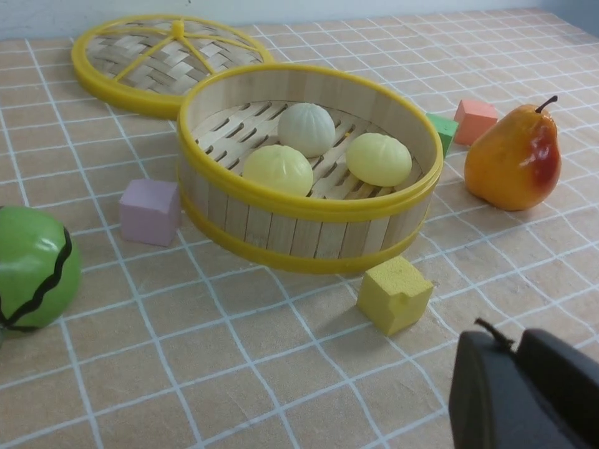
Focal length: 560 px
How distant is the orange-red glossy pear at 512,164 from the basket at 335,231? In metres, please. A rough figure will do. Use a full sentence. The 3D distance between the basket at 335,231 and the orange-red glossy pear at 512,164 comes to 0.19 metres.
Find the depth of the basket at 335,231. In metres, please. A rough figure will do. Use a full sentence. The basket at 335,231 is at a depth of 0.41 metres.
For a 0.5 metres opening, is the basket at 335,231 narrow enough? yep
